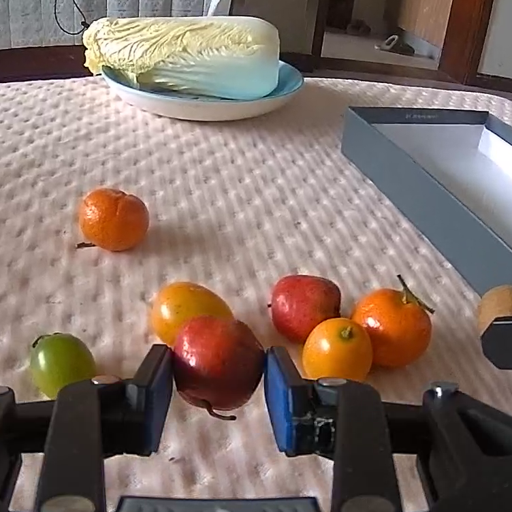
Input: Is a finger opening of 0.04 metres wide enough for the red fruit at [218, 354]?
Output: yes
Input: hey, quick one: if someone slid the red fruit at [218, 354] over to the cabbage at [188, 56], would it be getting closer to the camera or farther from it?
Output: farther
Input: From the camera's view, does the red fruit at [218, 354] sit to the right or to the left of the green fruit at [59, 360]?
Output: right
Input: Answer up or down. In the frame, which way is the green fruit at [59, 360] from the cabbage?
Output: down
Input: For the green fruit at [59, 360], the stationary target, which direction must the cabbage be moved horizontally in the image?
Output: left
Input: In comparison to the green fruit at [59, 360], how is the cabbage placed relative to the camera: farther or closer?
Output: farther
